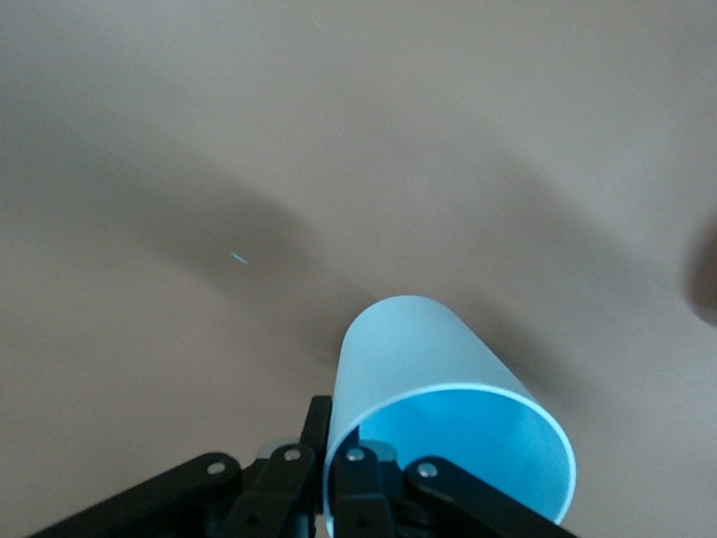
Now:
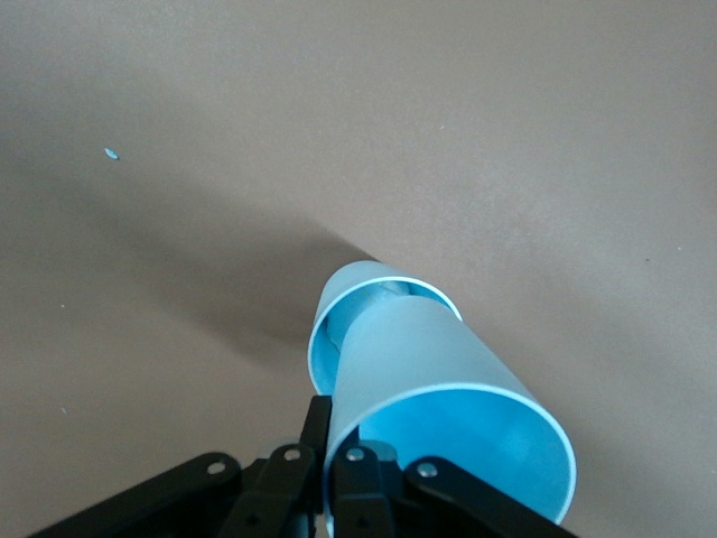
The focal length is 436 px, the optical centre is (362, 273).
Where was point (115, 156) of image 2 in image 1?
[246, 261]
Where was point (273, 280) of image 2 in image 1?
hidden
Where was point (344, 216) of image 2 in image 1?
[395, 295]
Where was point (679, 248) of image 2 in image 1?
[634, 309]
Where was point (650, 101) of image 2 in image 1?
[610, 211]
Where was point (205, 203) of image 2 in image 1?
[303, 289]
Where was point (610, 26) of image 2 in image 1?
[579, 164]
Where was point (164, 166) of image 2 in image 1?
[277, 266]
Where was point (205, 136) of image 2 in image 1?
[304, 247]
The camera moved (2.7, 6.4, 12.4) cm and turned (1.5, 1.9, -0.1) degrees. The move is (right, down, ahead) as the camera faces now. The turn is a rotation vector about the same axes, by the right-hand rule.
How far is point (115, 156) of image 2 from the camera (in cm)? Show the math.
Same point in image 1: (246, 261)
Lens distortion: small
Without the rotation = (246, 261) rotated by (-1.5, -1.9, 0.1) degrees = (230, 272)
Disparity in y = 272 - 156 = 116 px
Pixels from centre = 272 - 273 = -1 px
Depth = (focal length * move down - pixels from centre * move ahead) / disparity = (436 * 6.4 - (-1) * 12.4) / 116 = (2790.4 - (-12.4)) / 116 = 2802.8 / 116 = 24.2 cm
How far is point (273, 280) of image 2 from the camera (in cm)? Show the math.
Same point in image 1: hidden, so can't triangulate
Depth ≈ 26.8 cm
